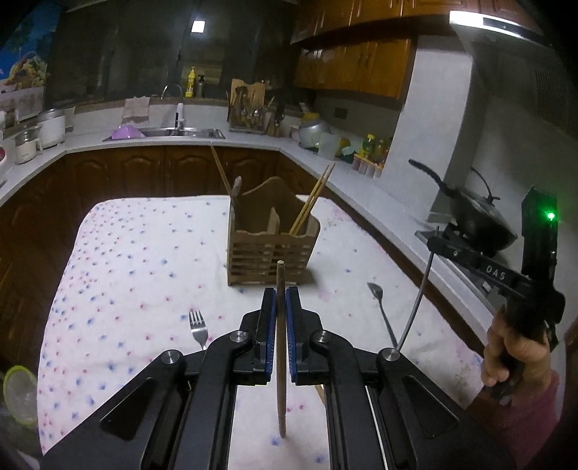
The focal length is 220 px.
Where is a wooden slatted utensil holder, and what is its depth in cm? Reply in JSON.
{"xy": [255, 250], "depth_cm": 35.9}
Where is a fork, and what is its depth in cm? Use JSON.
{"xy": [199, 332], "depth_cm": 29.4}
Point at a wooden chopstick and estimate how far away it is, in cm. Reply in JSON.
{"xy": [320, 186], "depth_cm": 38.9}
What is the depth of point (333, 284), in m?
0.447
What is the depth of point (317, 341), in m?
0.072
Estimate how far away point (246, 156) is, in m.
1.310
